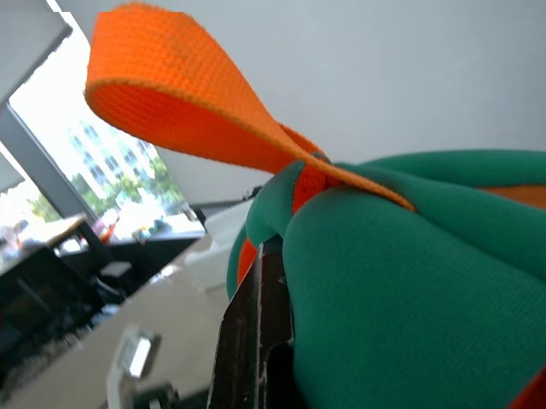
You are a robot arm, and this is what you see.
Operator: distance camera the spot at pixel (397, 200)
No need to be exact.
Robot: Around 72 mm.
Operator: At what distance from the camera does the spot at pixel (505, 239) appear? No need to be exact.
Robot: 59 mm, roughly.
Operator: Estimate how far from the lens the spot at pixel (409, 215) is. No need to be exact.
Robot: About 68 mm.
Operator: Does the spot at pixel (412, 186) sit beyond the 49 mm mark from the camera? (Y/N)
Robot: Y
Operator: How far is the spot at pixel (310, 187) from where the picture was taken? No need to be exact.
Robot: Close to 86 mm.
Operator: Work out how far the spot at pixel (460, 227) is from the camera's viewpoint. No need to be exact.
Robot: Around 64 mm.
Operator: Quick check: how far is the spot at pixel (246, 93) from the spot at pixel (310, 187)? No need to be exact.
Robot: Straight line: 30 mm.
